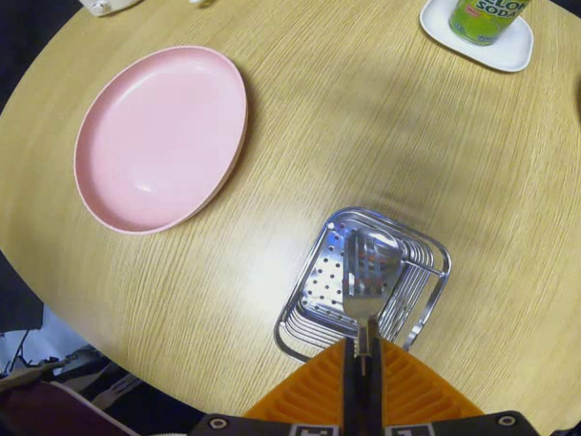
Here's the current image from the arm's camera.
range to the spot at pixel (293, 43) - 27.6 cm
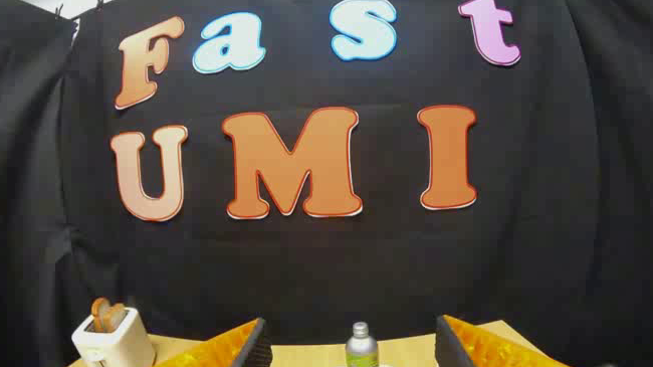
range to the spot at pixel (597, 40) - 67.1 cm
